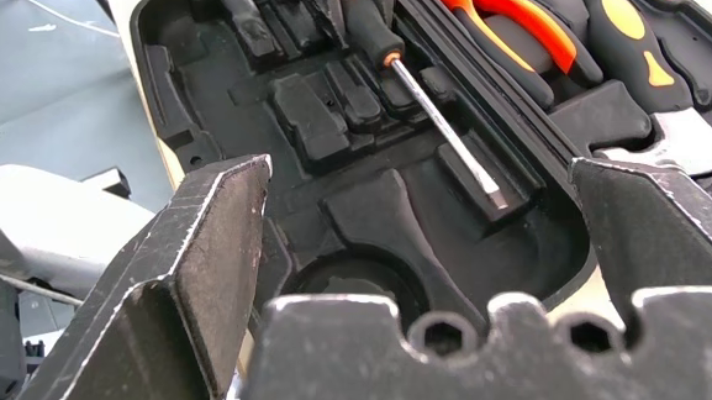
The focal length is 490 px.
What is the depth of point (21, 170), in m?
0.349
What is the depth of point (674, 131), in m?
0.234
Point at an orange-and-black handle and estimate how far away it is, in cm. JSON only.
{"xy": [623, 42], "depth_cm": 26.0}
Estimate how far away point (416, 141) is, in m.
0.237
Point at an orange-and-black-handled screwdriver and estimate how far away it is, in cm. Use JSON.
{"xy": [376, 41], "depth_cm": 24.8}
